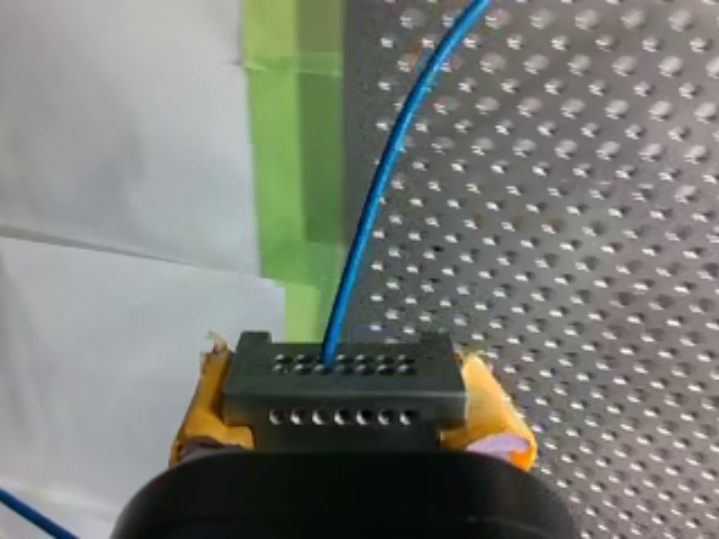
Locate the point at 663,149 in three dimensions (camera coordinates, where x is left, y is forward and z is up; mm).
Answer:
(-146, 334, 58)

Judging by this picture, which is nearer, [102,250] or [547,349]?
[547,349]

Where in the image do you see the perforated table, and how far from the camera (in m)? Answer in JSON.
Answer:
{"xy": [641, 225], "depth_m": 0.351}

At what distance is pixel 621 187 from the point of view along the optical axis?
0.344 meters

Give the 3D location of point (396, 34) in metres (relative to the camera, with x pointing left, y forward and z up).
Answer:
(-0.018, 0.332, 0.113)

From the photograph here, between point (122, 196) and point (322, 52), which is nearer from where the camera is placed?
point (322, 52)

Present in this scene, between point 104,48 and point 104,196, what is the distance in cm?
8.5

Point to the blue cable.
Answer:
(378, 192)

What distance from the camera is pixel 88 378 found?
0.476 metres

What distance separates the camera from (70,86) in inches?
14.75

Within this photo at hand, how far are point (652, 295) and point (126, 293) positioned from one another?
1.018 feet

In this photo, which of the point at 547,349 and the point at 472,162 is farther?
the point at 547,349

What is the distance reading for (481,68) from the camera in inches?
13.07

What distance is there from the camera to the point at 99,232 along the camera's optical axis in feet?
1.349

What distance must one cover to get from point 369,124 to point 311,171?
41 mm

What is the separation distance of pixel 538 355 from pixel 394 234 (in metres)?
0.110

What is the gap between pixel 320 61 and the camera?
344 mm

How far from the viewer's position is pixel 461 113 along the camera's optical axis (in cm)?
34.2

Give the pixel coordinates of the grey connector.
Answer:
(344, 376)

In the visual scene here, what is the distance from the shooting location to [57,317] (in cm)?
45.4
